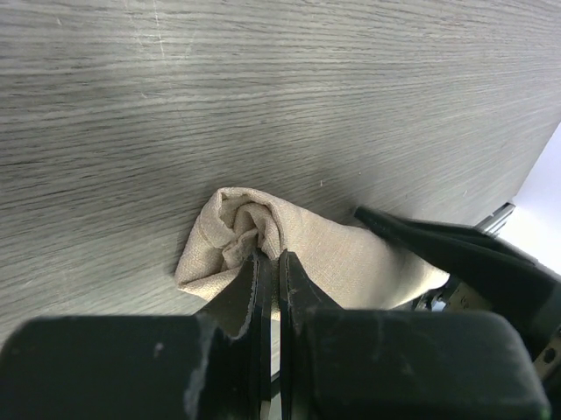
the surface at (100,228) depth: 111 millimetres.
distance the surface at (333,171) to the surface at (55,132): 131 millimetres.
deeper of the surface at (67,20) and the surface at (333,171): The surface at (333,171).
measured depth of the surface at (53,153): 91 millimetres.
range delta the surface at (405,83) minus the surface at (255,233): 45 millimetres.
